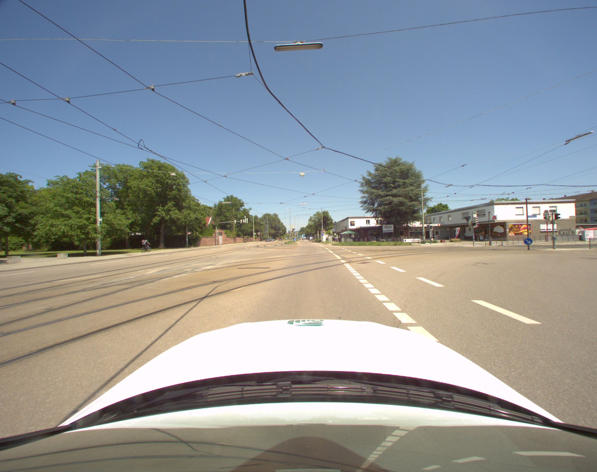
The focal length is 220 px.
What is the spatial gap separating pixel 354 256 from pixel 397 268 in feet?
21.3

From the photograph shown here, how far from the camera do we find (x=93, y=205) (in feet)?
82.4

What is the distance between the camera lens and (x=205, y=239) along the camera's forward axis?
155ft

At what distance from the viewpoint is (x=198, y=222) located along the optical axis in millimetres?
42591

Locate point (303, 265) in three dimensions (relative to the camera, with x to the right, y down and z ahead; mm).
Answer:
(29, 1687, 12278)

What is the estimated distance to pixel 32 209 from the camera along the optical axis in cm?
2465

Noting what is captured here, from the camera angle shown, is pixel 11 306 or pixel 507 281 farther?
pixel 507 281

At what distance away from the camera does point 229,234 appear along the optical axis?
67.7 meters

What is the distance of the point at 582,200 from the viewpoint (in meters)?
79.8

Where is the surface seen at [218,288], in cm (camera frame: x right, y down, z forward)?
(-261, 164, 691)

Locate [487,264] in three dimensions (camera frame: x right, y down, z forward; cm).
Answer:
(946, 148, 1144)

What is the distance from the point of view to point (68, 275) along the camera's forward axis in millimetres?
10621

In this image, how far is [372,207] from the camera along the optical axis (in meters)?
50.9

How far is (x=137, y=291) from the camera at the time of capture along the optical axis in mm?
6723

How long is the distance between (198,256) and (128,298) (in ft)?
54.7

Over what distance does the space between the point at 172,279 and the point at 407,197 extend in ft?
146

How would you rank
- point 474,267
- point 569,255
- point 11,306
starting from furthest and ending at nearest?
point 569,255
point 474,267
point 11,306

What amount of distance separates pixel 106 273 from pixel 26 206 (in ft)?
80.1

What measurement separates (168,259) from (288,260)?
11.1 metres

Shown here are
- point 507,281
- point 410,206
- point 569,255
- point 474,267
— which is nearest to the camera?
point 507,281

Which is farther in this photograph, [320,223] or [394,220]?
[320,223]

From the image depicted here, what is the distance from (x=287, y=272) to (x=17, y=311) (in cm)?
763

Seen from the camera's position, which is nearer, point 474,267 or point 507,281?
point 507,281
